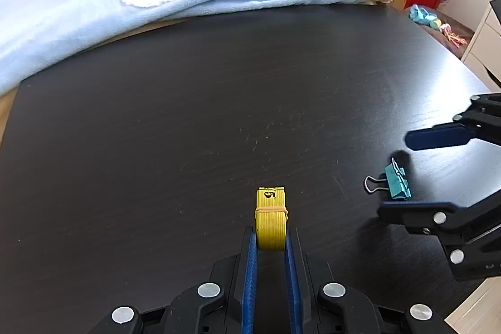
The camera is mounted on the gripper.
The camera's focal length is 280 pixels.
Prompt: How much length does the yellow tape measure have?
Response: Roughly 2.7 cm.

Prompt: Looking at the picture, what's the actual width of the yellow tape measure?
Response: Maybe 1.3 cm.

